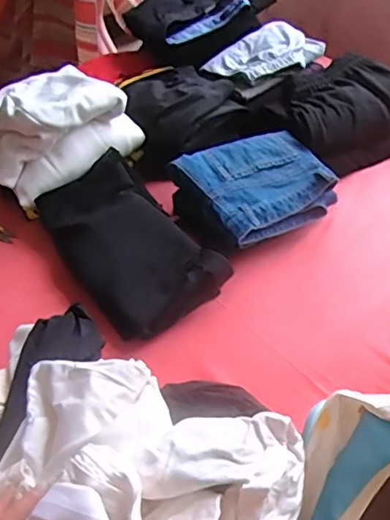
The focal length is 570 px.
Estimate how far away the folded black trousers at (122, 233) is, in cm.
99.2
